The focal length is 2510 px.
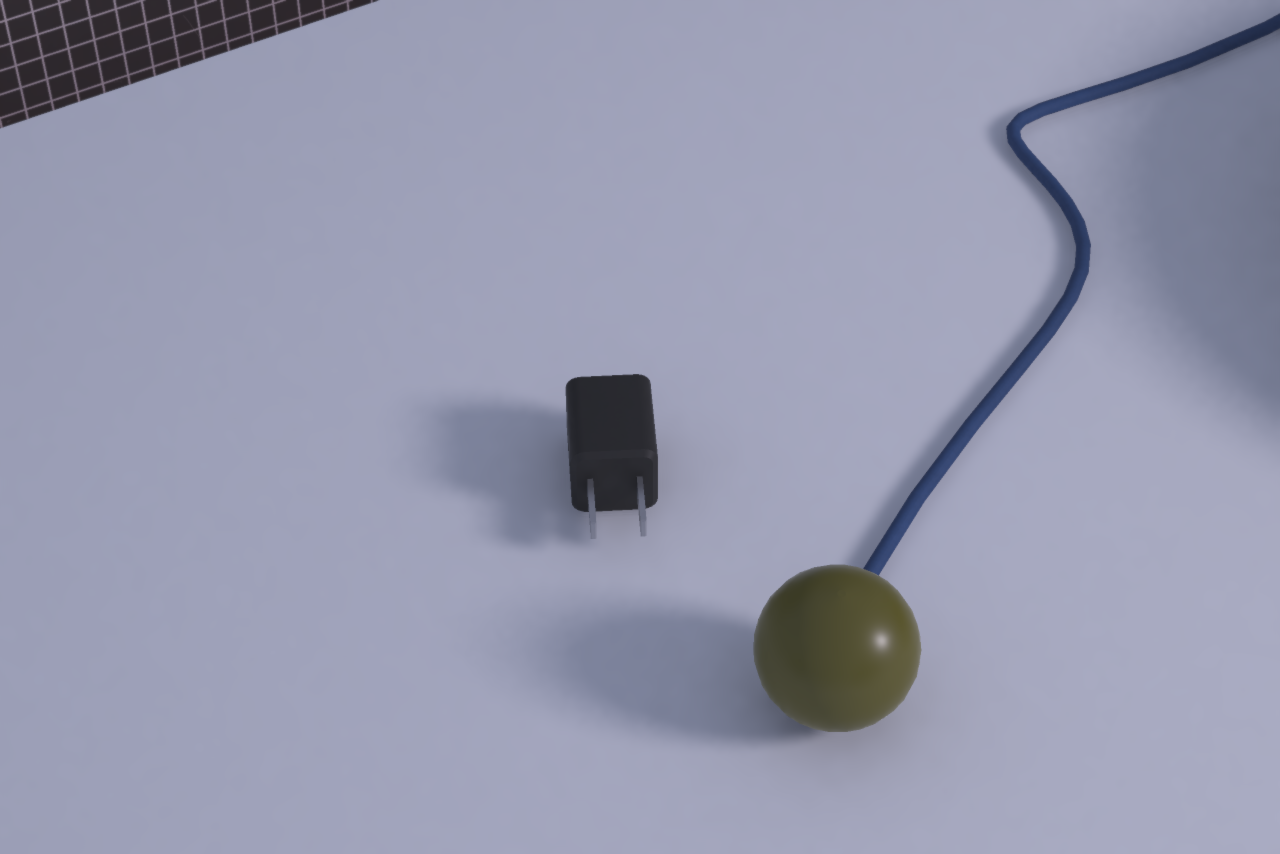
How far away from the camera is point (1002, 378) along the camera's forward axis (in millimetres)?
683

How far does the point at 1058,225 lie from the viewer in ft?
2.404

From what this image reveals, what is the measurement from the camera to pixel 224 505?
656 millimetres

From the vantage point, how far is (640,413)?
25.49 inches

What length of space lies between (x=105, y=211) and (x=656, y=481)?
0.201 meters

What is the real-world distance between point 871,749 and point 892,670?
29mm

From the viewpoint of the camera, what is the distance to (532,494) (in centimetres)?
65.8

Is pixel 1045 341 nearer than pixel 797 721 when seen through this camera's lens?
No

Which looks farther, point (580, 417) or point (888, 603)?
point (580, 417)

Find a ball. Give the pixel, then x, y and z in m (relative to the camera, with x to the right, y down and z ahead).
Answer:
(837, 648), at (0.045, 0.051, 0.577)

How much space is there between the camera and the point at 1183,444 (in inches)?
26.41

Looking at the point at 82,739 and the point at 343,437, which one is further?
the point at 343,437

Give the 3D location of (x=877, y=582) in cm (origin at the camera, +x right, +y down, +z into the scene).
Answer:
(5.6, 3.7, 58.9)

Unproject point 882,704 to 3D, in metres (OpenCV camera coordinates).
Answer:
(0.057, 0.065, 0.584)

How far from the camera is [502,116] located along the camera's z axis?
0.768 m

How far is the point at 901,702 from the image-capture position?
593mm

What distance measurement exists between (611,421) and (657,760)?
94 mm

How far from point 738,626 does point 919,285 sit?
137mm
